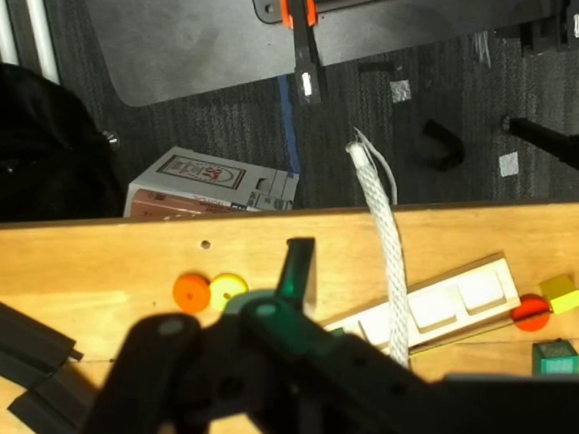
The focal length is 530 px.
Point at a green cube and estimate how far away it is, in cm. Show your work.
Pixel: (553, 353)
Endpoints: (532, 358), (578, 356)
Apparent span = sqrt((578 - 532)^2 + (358 - 356)^2) = 46 px
Actual span: about 4.2 cm
Depth = focal length * actual span / apparent span = 530 * 4.2 / 46 = 48.4 cm
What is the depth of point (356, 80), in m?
1.350
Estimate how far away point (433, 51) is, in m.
1.324
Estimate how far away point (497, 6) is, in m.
0.468
